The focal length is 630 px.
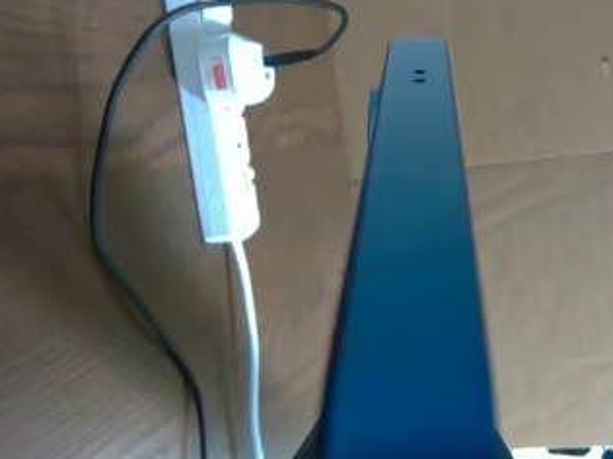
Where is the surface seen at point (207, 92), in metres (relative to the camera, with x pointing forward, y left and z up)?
(0.455, 0.067, 0.097)

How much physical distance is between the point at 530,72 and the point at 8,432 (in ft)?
2.28

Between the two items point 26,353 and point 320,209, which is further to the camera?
point 320,209

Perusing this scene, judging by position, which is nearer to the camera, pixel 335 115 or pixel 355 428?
pixel 355 428

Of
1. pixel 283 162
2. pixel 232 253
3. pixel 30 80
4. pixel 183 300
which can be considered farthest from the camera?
pixel 283 162

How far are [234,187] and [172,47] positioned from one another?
11.1cm

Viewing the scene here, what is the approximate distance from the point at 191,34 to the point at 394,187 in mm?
407

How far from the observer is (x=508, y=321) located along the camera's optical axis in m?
0.86

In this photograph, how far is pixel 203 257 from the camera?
1.637 ft

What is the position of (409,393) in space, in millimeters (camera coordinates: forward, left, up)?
(62, -10, -16)

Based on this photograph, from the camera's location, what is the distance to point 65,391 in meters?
0.35

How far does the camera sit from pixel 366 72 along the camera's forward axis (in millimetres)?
860

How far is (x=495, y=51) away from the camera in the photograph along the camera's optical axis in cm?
79.3

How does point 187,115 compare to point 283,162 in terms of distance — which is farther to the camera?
point 283,162

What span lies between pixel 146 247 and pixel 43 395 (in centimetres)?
11.7

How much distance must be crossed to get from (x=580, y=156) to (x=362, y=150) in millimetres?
300

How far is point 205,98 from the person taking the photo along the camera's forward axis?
0.46 m

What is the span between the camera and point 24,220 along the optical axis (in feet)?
1.09

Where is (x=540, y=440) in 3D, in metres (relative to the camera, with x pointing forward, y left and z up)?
(0.879, -0.334, -0.303)

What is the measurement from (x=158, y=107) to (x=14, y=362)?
19.9cm

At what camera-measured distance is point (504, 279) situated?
85.2 cm

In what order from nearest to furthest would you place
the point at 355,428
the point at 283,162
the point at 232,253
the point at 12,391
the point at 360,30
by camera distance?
the point at 355,428, the point at 12,391, the point at 232,253, the point at 283,162, the point at 360,30

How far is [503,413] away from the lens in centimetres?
89.1
